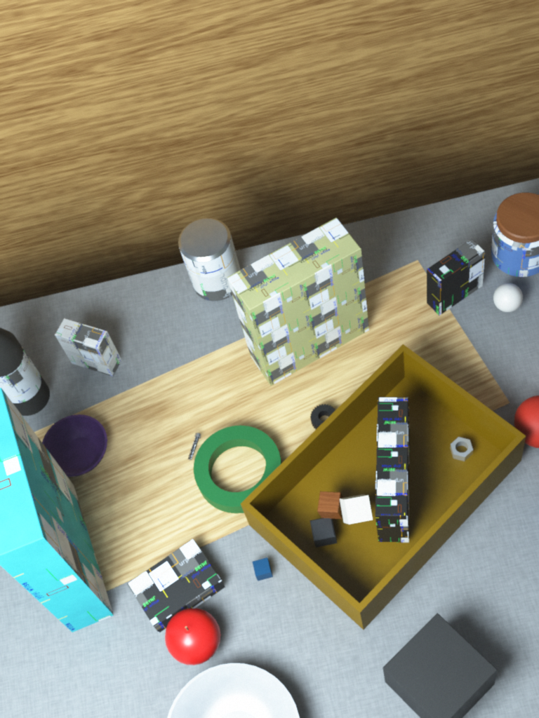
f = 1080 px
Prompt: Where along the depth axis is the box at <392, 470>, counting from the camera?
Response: 131 cm

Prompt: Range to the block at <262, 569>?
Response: 135 cm

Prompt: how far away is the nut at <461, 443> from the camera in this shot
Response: 140 cm

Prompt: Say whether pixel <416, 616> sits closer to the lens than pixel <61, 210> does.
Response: Yes

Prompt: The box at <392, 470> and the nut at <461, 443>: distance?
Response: 14 cm

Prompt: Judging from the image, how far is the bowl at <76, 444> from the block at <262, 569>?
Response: 32 cm

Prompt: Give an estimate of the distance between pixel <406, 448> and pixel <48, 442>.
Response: 49 cm

